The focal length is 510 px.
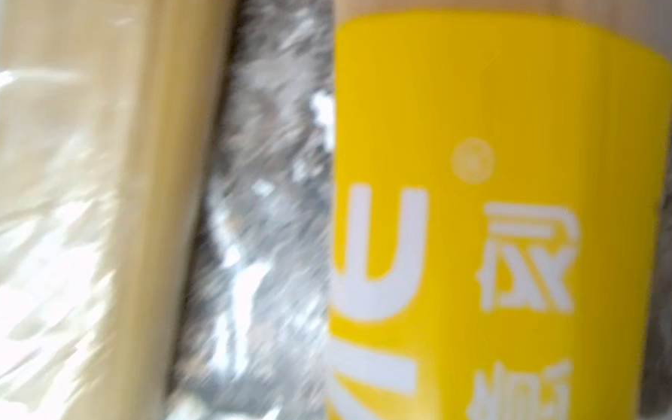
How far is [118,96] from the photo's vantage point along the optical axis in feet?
0.390

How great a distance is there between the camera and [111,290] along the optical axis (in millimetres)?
131

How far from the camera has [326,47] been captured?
0.121 m

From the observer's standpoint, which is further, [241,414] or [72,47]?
[241,414]

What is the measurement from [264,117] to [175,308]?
51 millimetres

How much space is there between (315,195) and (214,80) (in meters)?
0.033

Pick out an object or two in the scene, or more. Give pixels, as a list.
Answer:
- yellow-band pack [497, 262]

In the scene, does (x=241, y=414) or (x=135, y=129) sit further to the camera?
(x=241, y=414)

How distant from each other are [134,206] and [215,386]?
0.169 feet

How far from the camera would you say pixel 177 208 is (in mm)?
131

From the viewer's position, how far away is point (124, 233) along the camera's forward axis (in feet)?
0.418

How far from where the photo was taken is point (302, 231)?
0.431ft

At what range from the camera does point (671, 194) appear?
0.094 meters

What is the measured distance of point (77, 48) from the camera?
117mm

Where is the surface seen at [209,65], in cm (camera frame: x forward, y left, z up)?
(12.3, 2.6, 3.0)

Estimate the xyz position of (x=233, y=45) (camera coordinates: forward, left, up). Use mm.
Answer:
(130, 23, 37)
